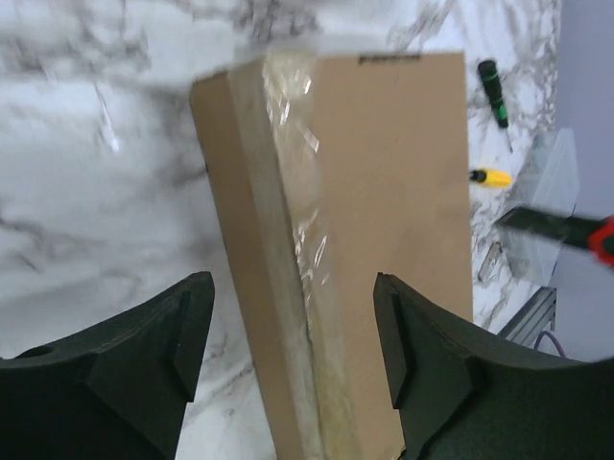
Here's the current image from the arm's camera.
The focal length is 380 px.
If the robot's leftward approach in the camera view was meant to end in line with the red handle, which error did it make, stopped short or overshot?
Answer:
Overshot
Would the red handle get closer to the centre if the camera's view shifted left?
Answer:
No
